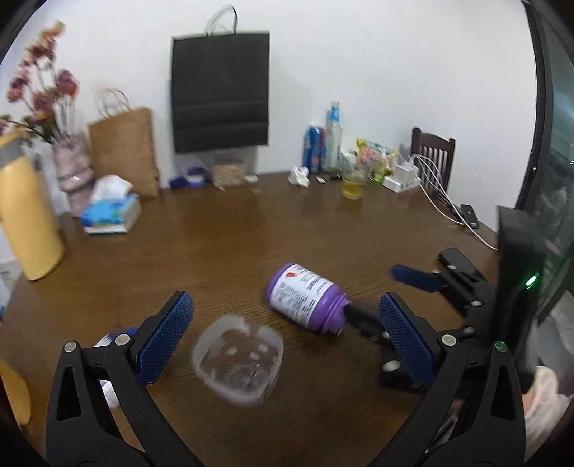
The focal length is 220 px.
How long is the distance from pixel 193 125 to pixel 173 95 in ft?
0.329

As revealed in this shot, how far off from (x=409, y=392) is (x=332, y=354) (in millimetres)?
112

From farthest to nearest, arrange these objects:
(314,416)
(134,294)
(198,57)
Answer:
(198,57)
(134,294)
(314,416)

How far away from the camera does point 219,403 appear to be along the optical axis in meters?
0.166

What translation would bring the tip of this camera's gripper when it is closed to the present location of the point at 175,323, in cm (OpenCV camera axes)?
(-5.0, 0.9, -4.4)

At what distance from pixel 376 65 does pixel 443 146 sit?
0.594m

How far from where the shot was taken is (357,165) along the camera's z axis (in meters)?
0.575

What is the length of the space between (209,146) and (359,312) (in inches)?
20.21

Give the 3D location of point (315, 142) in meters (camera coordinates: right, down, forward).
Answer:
(0.107, -0.291, 0.709)

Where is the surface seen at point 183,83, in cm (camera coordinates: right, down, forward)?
(-24.3, -35.0, 41.0)

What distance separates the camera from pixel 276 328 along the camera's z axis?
256 millimetres

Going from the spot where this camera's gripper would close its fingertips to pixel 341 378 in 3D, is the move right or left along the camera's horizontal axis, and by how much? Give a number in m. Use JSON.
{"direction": "right", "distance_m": 0.063}

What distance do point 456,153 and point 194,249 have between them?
1622 millimetres

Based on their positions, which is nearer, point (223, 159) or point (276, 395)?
point (276, 395)

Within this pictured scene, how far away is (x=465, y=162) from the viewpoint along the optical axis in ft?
3.902

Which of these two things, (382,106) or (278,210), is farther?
(382,106)

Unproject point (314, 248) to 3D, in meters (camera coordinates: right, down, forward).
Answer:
(0.054, 0.037, 0.402)

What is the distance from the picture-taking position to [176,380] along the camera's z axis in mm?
179

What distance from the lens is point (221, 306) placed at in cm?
27.8

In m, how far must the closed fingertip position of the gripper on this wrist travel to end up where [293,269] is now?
0.131

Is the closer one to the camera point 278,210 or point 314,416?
point 314,416

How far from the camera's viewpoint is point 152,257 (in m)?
0.345

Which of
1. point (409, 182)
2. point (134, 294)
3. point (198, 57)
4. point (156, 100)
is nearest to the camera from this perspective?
point (134, 294)

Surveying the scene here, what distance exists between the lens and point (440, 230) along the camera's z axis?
1.603ft

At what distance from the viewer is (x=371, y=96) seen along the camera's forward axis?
2.391 feet

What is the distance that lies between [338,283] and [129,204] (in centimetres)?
46.4

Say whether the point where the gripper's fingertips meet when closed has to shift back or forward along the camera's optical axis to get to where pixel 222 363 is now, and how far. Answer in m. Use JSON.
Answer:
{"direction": "forward", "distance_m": 0.075}
